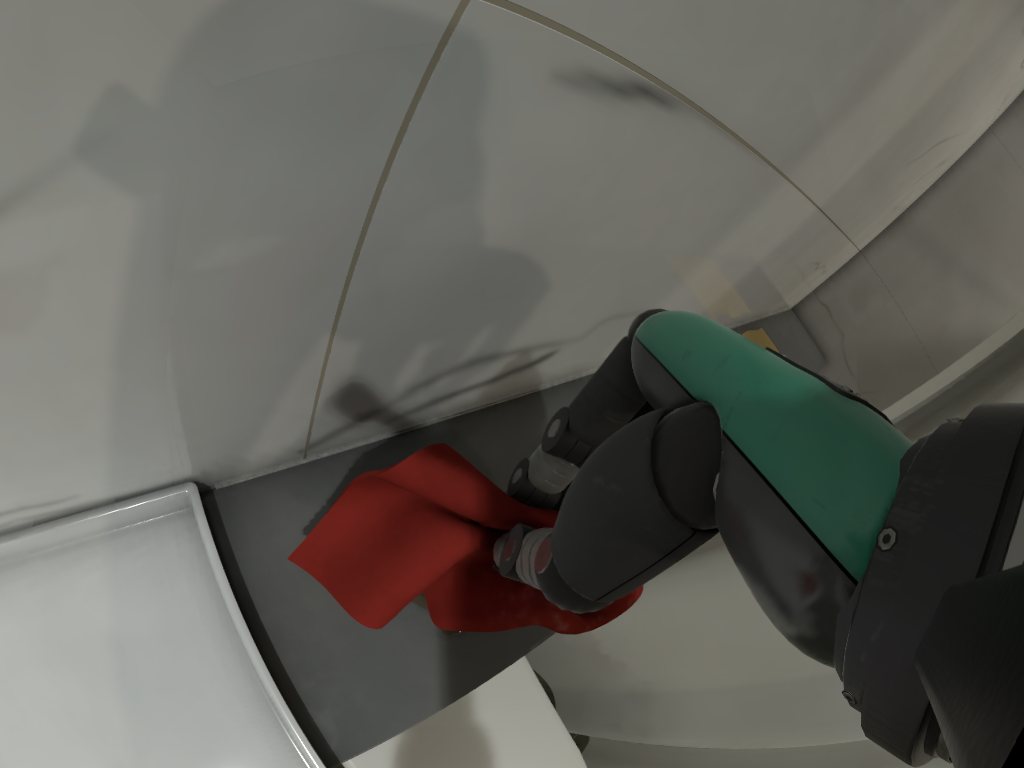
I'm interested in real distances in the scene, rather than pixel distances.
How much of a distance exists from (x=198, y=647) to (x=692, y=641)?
697mm

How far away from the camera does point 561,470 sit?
181mm

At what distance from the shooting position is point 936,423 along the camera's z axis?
33.6 cm

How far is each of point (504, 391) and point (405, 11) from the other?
1.070 ft

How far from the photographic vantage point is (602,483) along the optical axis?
10.3 centimetres

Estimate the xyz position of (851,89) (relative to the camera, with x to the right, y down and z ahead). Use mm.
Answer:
(224, -194, 181)

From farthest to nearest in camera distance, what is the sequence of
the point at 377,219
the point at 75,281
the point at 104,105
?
the point at 377,219 > the point at 75,281 > the point at 104,105

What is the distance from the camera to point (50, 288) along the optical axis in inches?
2.87

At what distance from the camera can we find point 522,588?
19.3 centimetres

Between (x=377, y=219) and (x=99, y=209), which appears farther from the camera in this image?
(x=377, y=219)

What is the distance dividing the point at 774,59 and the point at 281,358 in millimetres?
264

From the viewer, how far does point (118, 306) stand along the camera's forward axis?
0.096m

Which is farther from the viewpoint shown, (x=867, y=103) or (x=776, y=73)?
(x=867, y=103)

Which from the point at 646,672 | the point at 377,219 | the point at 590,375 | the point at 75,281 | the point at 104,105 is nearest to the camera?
the point at 104,105

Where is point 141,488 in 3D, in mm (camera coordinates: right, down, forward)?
(-218, 62, 189)

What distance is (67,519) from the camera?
0.155 metres

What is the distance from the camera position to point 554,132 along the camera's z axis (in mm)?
138

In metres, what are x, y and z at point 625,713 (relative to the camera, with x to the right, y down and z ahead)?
(0.257, 0.746, 0.776)

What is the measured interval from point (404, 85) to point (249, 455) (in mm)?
228

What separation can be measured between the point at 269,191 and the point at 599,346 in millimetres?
348

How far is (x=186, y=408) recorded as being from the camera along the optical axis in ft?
0.525

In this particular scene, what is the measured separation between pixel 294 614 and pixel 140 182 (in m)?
0.254

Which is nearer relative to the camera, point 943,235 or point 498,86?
point 498,86
